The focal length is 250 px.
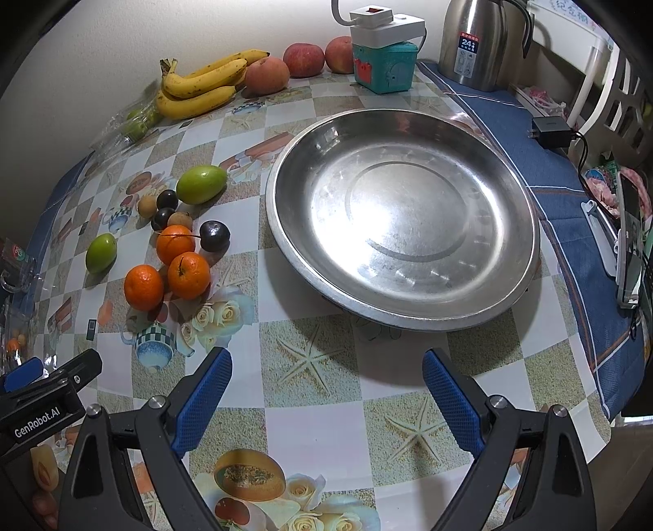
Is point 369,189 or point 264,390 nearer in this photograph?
point 264,390

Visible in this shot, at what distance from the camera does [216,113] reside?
30.5 cm

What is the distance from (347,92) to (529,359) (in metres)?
0.399

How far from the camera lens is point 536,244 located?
0.147 metres

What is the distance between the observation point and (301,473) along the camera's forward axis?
0.130 meters

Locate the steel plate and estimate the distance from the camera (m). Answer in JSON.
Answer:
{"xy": [526, 244], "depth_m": 0.155}

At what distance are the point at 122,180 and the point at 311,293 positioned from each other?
373 mm

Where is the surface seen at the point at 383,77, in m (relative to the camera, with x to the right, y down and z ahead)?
(0.082, -0.289, 0.261)

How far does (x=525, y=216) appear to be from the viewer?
0.539ft

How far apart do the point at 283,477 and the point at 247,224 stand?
207 mm

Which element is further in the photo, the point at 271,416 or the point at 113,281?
the point at 113,281

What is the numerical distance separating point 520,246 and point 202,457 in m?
0.302

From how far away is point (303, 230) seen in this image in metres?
0.192

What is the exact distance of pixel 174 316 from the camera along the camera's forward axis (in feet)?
0.610

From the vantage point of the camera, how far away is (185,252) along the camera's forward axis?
185 mm

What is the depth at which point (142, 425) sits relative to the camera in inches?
2.09

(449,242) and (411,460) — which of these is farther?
(449,242)

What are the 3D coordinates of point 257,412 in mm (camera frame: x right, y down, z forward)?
(-47, 91, 152)
